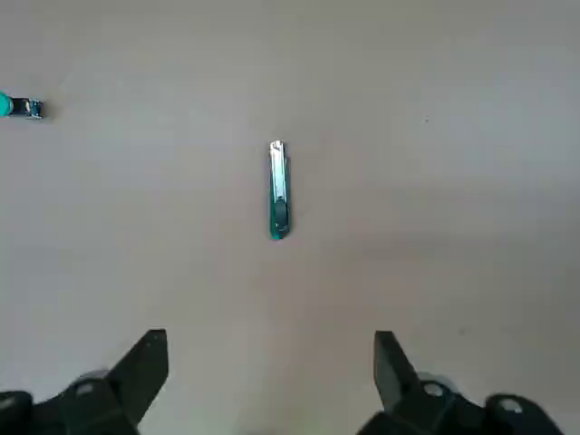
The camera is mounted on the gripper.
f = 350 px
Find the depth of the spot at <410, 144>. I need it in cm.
Approx. 60.5 centimetres.
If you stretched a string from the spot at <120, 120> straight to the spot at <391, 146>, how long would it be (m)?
Approx. 0.468 metres.
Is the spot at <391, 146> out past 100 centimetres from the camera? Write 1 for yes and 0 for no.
0
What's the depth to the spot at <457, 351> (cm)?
Approx. 67.2 centimetres.
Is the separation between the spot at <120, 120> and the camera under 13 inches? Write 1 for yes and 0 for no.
0
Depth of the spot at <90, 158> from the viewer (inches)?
Approx. 24.2 inches.
